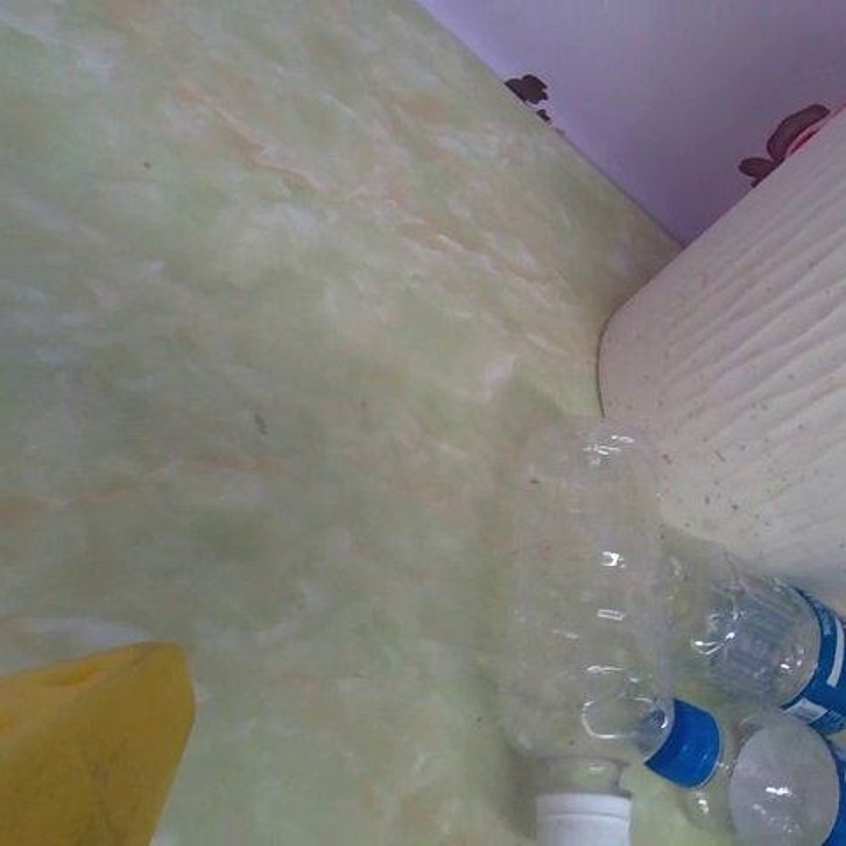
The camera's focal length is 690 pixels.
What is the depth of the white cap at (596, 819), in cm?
21.8
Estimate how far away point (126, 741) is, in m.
0.083
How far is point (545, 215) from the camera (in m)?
0.441
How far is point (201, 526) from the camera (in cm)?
22.1
